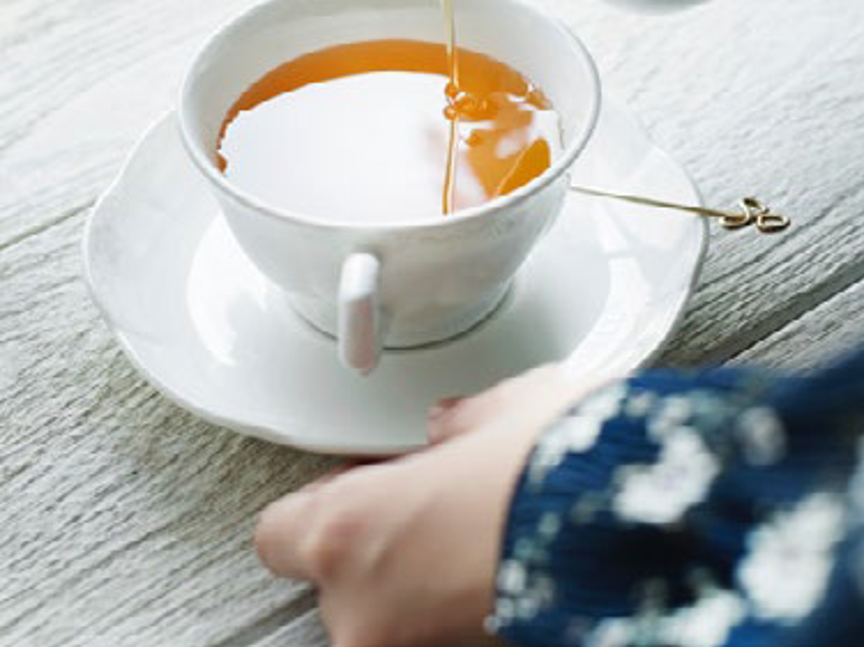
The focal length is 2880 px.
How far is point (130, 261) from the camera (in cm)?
71.1
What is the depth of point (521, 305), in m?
0.711
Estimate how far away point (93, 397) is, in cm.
69.3
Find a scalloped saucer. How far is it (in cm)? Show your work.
Location: (300, 369)
Edges: (107, 318), (696, 277)
Size in the image = √((696 − 107)² + (318 − 277)²) = 590 px
Actual size ≈ 14.4 cm
Depth = focal length × actual size ÷ size in the image = 2880 × 14.4 ÷ 590 = 70.3 cm
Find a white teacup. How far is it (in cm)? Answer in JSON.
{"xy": [374, 252], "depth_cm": 65.6}
